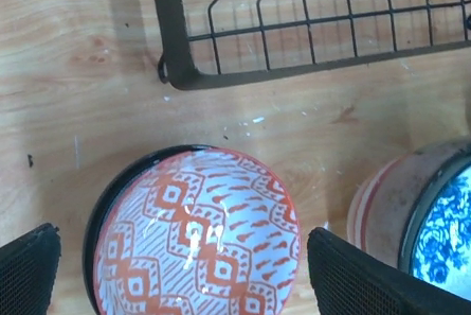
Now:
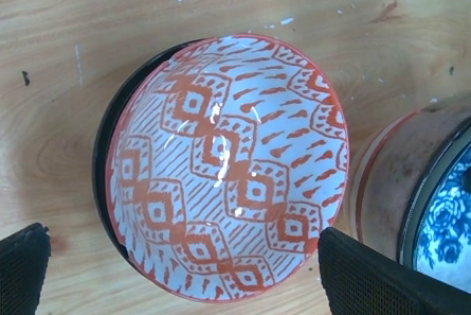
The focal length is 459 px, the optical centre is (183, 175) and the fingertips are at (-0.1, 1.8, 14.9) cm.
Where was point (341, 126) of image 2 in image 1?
[294, 222]
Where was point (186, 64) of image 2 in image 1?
[166, 168]
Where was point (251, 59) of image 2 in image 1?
[220, 165]
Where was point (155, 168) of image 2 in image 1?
[137, 248]
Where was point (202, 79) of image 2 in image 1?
[180, 175]
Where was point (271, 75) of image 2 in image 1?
[237, 177]
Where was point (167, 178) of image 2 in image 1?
[146, 256]
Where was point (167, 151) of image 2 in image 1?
[148, 233]
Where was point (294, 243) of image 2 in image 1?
out of view
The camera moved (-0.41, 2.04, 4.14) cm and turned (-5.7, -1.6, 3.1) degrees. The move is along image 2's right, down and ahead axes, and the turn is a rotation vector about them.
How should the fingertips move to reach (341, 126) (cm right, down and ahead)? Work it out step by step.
Match in image 1: (294, 222)
Lens distortion: small
Corrected for the turn = (294, 222) rotated by (5.7, 1.6, -3.1) degrees = (308, 170)
Shift in y = 170 - 126 = 44 px
Pixels from centre = 170 - 175 = -5 px
Depth = (focal length · move down - pixels from centre · move ahead) / shift = (459 · 2.04 - (-5) · 4.14) / 44 = (936.36 - (-20.7)) / 44 = 957.06 / 44 = 21.8 cm
Right of the camera = (x - centre x) · depth / focal length = (341 - 183) · 21.8 / 459 = 7.5 cm
Down from the camera = (y - centre y) · depth / focal length = (126 - 175) · 21.8 / 459 = -2.3 cm
Offset = (right, down, depth) - fingertips = (7.5, -2.3, 21.8) - (-0.1, 1.8, 14.9) = (7.6, -4.1, 6.9) cm
Between the fingers? no
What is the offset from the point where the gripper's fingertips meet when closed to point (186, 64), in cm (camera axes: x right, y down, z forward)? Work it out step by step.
Match in image 1: (166, 168)
Lens distortion: small
Corrected for the turn = (166, 168) rotated by (5.7, 1.6, -3.1) degrees = (177, 123)
Shift in y = 123 - 64 = 59 px
Pixels from centre = 123 - 175 = -52 px
Depth = (focal length · move down - pixels from centre · move ahead) / shift = (459 · 2.04 - (-52) · 4.14) / 59 = (936.36 - (-215.28)) / 59 = 1151.64 / 59 = 19.5 cm
Right of the camera = (x - centre x) · depth / focal length = (186 - 183) · 19.5 / 459 = 0.1 cm
Down from the camera = (y - centre y) · depth / focal length = (64 - 175) · 19.5 / 459 = -4.7 cm
Offset = (right, down, depth) - fingertips = (0.1, -4.7, 19.5) - (-0.1, 1.8, 14.9) = (0.2, -6.5, 4.6) cm
Between the fingers? no
